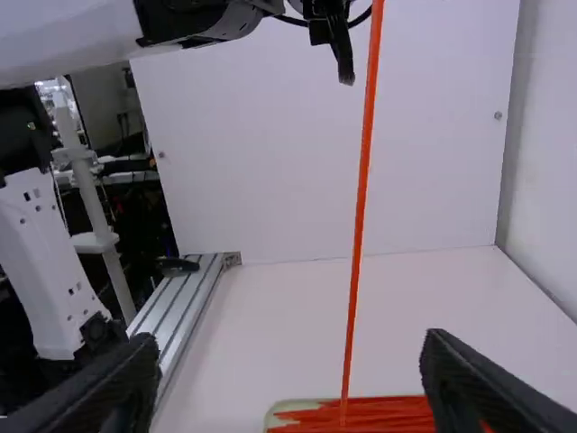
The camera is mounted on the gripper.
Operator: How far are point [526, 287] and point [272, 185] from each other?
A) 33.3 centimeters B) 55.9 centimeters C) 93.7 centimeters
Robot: B
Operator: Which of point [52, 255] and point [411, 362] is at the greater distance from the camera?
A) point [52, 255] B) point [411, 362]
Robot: B
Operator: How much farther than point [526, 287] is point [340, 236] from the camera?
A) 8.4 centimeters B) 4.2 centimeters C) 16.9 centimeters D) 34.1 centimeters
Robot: C
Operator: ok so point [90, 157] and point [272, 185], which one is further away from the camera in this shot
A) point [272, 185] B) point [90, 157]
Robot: B
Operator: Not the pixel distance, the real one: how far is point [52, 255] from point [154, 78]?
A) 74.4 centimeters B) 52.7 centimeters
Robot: B
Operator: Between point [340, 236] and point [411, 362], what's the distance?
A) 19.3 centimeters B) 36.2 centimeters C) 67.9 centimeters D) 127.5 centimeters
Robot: B
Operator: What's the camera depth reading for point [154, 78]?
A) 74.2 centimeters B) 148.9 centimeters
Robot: A
